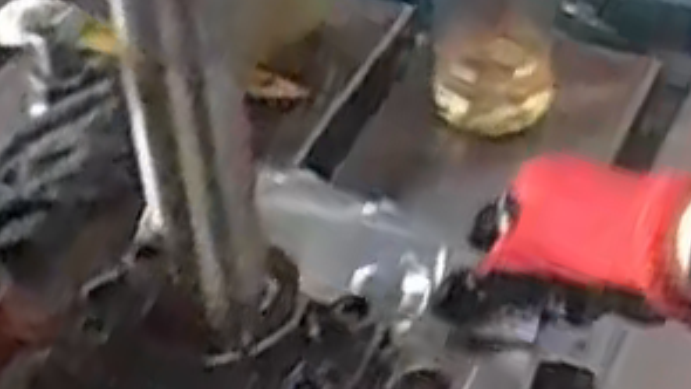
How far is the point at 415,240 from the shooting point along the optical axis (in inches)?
26.56

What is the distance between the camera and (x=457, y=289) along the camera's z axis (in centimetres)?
59.6

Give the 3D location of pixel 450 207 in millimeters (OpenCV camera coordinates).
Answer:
(64, 8, 911)

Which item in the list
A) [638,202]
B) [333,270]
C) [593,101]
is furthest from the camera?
[593,101]

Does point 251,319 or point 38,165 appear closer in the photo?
point 251,319

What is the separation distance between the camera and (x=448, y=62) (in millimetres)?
857

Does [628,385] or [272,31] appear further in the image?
[272,31]

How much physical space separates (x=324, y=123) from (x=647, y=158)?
22.3 cm

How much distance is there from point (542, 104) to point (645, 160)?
0.144 metres

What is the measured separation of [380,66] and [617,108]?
17.0 cm

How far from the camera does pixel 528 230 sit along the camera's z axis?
60.0 centimetres

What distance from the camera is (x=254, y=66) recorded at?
815mm

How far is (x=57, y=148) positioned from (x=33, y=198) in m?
0.028

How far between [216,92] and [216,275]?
0.059 meters

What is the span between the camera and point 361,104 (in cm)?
87.6

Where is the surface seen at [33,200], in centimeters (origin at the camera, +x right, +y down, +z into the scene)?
(-16.0, 0.3, 78.3)

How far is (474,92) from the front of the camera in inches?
33.77

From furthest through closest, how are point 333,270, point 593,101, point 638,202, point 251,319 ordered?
point 593,101, point 333,270, point 638,202, point 251,319

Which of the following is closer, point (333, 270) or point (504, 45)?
point (333, 270)

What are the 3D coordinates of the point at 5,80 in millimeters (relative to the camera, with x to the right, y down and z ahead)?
(-187, -63, 838)

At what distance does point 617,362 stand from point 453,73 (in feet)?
0.747

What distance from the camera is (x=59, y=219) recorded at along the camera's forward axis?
2.528 feet

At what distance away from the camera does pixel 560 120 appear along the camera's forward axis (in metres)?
0.925
